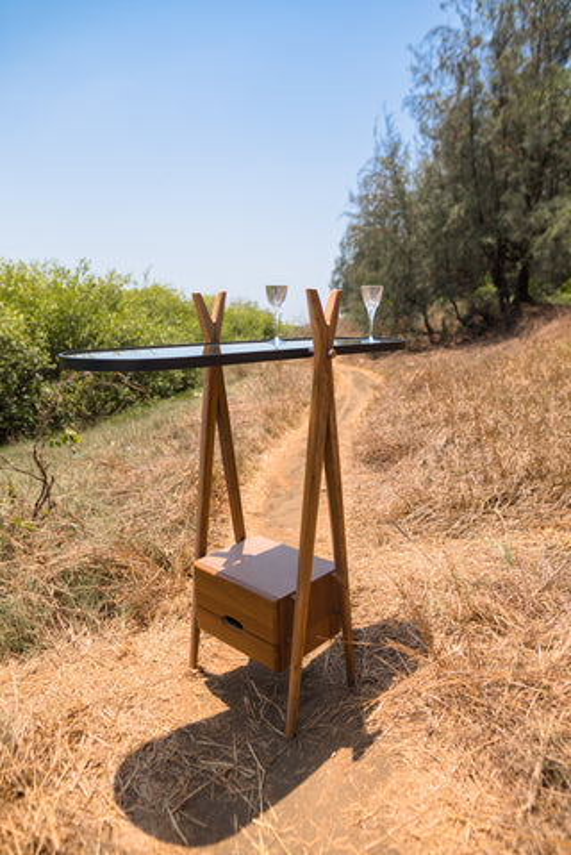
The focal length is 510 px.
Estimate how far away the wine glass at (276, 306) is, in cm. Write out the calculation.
Edge pixels: (276, 284), (276, 345)
Real span ≈ 25.2 cm
Span in the image = 345 - 284 = 61 px
Distance = focal length * real span / span in the image = 510 * 25.2 / 61 = 210.7 cm
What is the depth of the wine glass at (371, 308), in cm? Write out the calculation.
Edge pixels: (372, 284), (372, 341)
Real span ≈ 24.6 cm
Span in the image = 341 - 284 = 57 px
Distance = focal length * real span / span in the image = 510 * 24.6 / 57 = 220.1 cm
